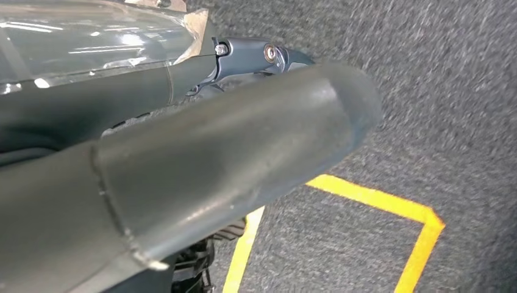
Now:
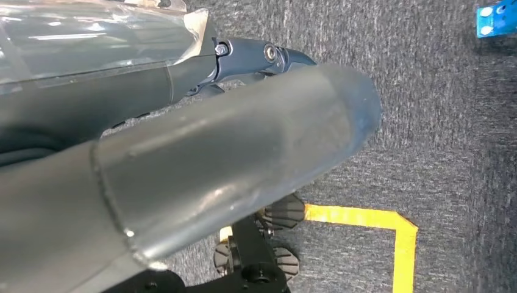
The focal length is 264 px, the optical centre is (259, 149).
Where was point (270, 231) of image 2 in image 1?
hidden
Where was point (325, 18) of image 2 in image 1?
out of view
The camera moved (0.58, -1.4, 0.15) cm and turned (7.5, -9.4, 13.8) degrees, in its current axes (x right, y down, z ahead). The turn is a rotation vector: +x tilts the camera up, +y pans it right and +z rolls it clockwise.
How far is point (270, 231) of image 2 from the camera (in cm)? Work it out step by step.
Same point in image 1: hidden, so can't triangulate
Estimated depth ≈ 26.4 cm
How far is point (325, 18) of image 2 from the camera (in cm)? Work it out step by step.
Same point in image 1: out of view, so can't triangulate
Estimated depth ≈ 22.2 cm
